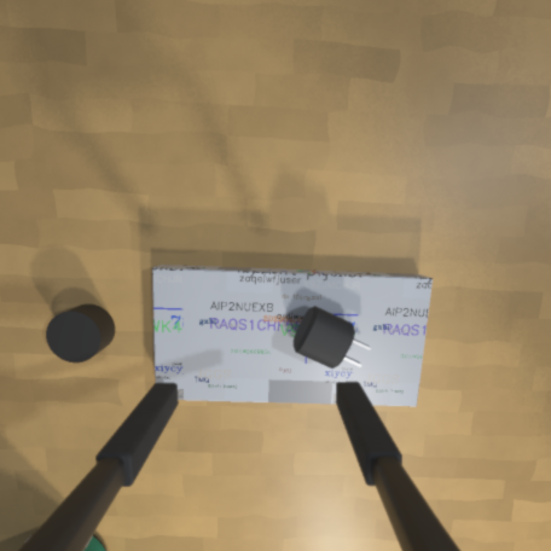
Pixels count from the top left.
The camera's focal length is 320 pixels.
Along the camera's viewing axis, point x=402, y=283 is 21.4 centimeters out.
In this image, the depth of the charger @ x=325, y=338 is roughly 19.1 centimeters.
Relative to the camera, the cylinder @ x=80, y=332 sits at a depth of 21.1 centimeters.
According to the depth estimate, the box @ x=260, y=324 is 21.5 centimeters from the camera.
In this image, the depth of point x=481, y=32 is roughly 21.2 centimeters.
